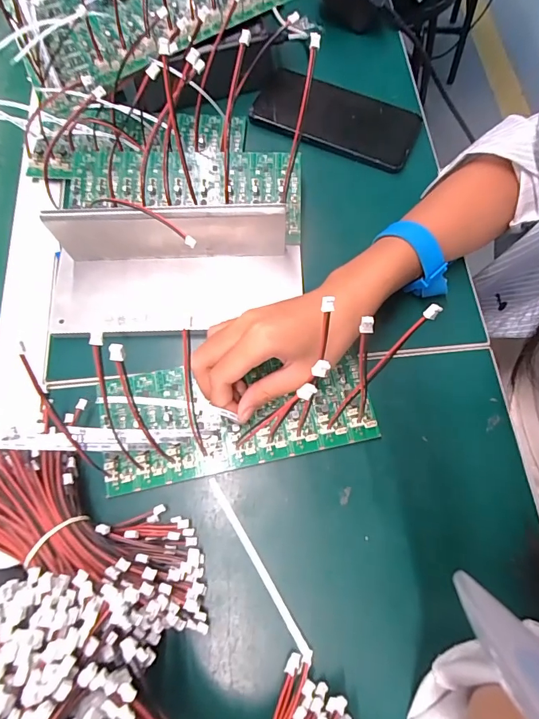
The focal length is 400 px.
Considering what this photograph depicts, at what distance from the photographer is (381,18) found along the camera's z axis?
1.353ft

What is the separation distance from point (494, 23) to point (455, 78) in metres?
0.18

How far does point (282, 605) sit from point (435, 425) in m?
0.16

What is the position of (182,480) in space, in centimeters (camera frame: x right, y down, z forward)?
(-6.2, 8.6, 28.6)

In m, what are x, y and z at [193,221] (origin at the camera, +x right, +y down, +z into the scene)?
(-0.055, -0.100, 0.291)

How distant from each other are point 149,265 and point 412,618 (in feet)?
1.04

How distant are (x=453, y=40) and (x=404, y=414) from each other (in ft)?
4.52

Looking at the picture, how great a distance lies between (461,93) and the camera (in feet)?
4.17

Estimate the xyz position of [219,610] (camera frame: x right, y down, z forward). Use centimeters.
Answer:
(-3.2, 16.3, 26.2)

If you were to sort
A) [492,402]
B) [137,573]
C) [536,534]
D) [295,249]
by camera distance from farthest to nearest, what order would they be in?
[295,249] → [492,402] → [536,534] → [137,573]

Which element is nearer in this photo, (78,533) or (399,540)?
(78,533)

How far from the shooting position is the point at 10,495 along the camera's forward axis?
24.8cm

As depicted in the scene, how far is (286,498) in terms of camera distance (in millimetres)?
285

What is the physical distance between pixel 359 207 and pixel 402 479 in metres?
0.24

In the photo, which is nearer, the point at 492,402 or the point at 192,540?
the point at 192,540

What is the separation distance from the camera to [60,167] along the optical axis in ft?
1.21

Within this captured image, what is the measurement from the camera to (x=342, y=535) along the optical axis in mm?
275

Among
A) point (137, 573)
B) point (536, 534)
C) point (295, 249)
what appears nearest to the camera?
point (137, 573)

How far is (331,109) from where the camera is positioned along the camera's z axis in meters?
0.39

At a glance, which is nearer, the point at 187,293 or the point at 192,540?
the point at 192,540

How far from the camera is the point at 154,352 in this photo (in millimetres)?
324

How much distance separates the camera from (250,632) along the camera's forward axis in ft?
0.85
